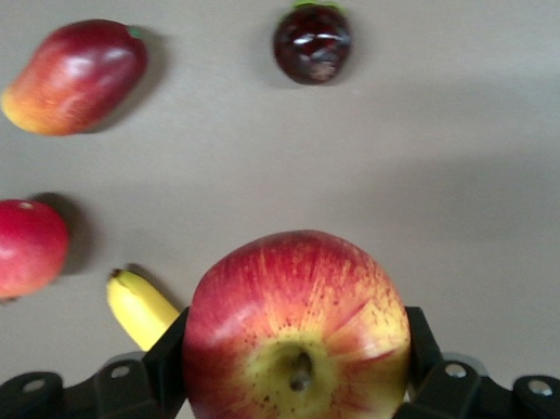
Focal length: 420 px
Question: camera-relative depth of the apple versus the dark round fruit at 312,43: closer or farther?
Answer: Closer

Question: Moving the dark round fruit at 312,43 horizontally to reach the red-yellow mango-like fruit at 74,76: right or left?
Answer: Left

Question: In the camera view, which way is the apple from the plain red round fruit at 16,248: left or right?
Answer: Right

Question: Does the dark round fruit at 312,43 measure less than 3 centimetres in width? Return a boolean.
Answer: False

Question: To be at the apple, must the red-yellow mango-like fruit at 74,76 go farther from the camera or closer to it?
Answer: Closer

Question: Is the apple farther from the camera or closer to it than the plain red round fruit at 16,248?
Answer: Closer

